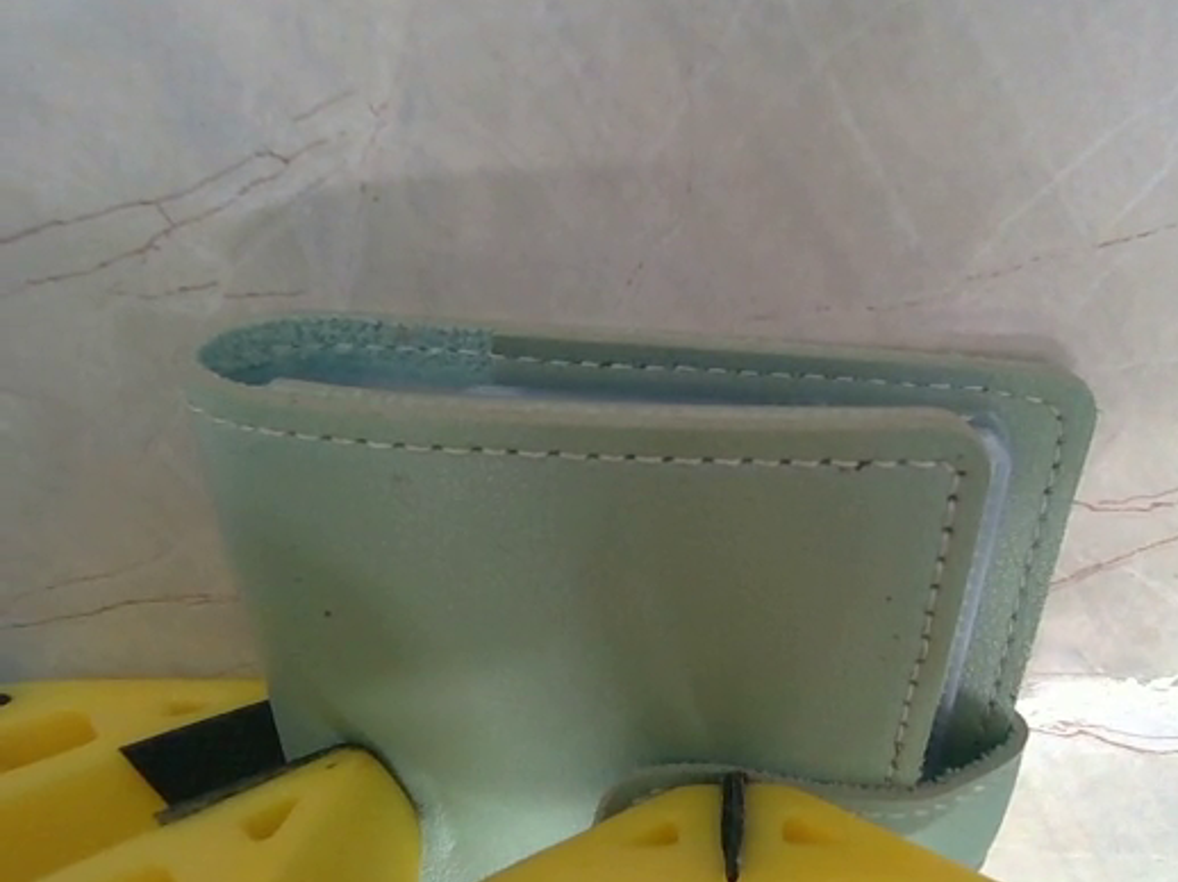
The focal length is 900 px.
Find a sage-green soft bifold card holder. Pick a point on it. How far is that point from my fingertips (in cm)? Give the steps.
Where the fingertips would meet: at (731, 836), depth ~ 9.3 cm
Sage-green soft bifold card holder: at (574, 573), depth ~ 7.7 cm
Forward = object depth - fingertip depth = 7.7 - 9.3 = -1.6 cm
Right of the fingertips ~ -1.4 cm
Down from the fingertips ~ -2.9 cm
Straight-line distance = sqrt(forward**2 + right**2 + down**2) = sqrt((-1.6)**2 + (-1.4)**2 + (-2.9)**2) = 3.6 cm
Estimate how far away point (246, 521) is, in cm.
7.8
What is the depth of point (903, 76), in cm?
7.4
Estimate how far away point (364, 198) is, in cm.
8.0
